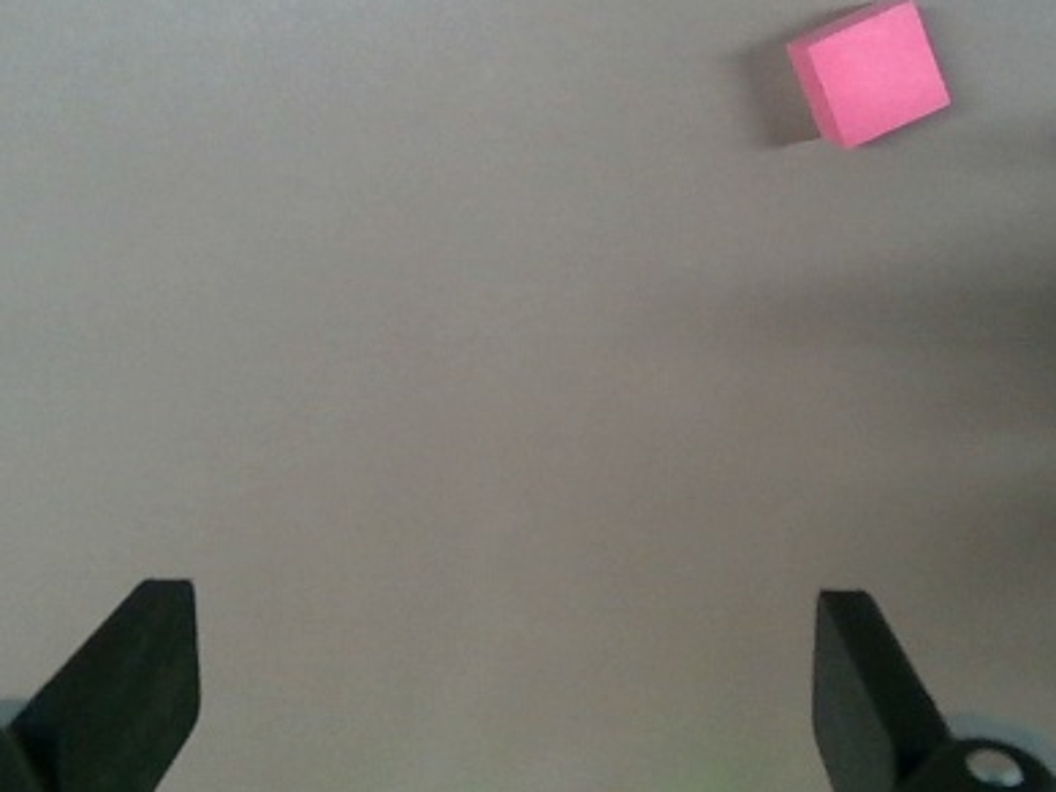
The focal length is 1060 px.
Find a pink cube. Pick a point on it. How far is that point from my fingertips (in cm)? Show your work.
Where the fingertips would meet: pixel (507, 647), depth ~ 16.4 cm
Pink cube: pixel (870, 69), depth ~ 54.8 cm
Forward = object depth - fingertip depth = 54.8 - 16.4 = 38.4 cm
Right of the fingertips ~ 16.5 cm
Down from the fingertips ~ -15.7 cm
Total distance = sqrt(forward**2 + right**2 + down**2) = sqrt(38.4**2 + 16.5**2 + (-15.7)**2) = 44.6 cm
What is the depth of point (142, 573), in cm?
68.8
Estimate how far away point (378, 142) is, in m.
0.622
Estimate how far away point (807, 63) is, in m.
0.558
